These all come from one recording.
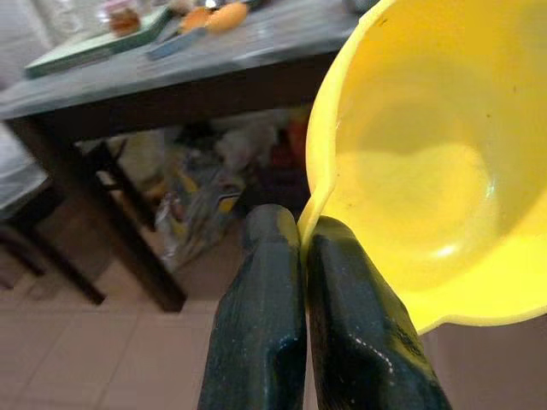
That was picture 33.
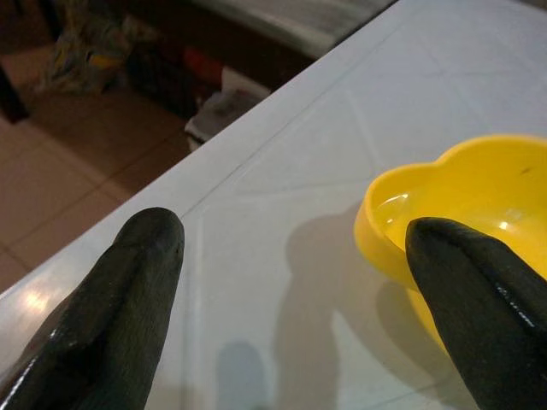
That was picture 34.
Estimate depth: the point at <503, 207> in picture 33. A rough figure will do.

approximately 6 inches

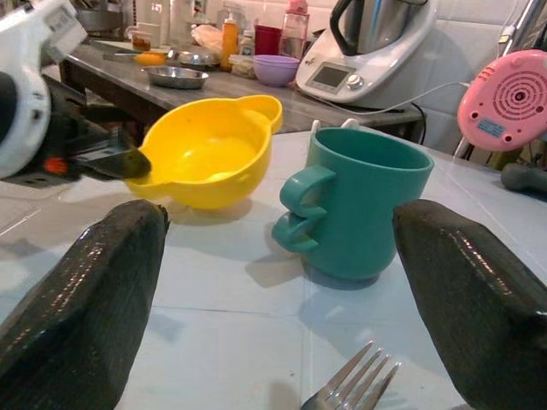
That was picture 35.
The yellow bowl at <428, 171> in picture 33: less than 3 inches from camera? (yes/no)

no

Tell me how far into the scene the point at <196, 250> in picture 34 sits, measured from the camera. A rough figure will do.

approximately 6 inches

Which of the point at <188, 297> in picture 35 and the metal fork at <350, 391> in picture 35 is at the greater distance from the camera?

the point at <188, 297> in picture 35

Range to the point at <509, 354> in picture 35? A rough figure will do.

approximately 2 inches

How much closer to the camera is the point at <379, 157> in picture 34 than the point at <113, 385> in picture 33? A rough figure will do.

27 inches

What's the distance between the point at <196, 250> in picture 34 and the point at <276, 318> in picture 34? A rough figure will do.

approximately 2 inches

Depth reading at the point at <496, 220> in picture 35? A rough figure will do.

approximately 15 inches

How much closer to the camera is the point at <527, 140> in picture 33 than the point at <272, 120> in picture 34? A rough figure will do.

3 inches

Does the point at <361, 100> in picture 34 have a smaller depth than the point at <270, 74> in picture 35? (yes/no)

yes

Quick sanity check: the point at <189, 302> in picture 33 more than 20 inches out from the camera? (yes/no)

yes

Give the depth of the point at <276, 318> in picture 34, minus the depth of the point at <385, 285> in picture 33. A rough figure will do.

3 inches

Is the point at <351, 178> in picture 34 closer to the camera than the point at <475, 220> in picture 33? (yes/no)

no

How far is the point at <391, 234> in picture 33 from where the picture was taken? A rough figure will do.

approximately 6 inches

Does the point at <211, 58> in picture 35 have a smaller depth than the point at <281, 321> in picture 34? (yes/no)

no

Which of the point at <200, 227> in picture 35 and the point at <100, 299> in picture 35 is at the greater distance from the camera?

the point at <200, 227> in picture 35

